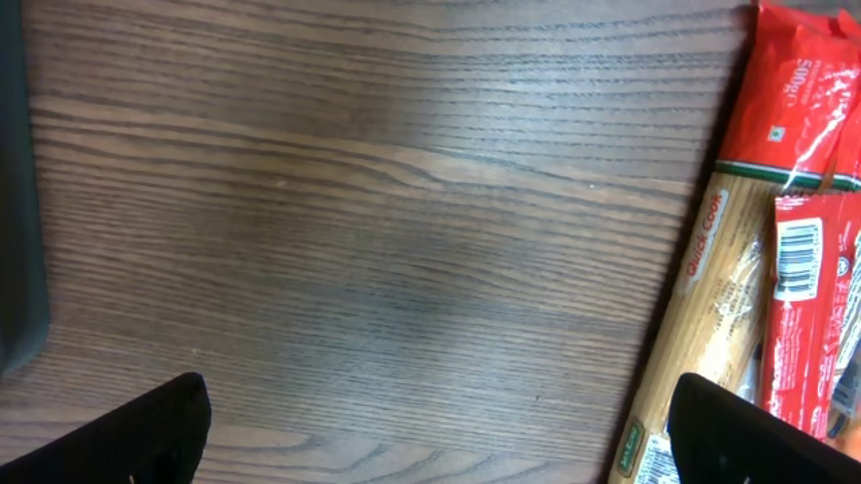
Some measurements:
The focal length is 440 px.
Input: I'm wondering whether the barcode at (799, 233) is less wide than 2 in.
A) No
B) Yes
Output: B
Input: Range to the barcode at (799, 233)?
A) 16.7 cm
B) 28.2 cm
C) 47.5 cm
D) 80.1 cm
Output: A
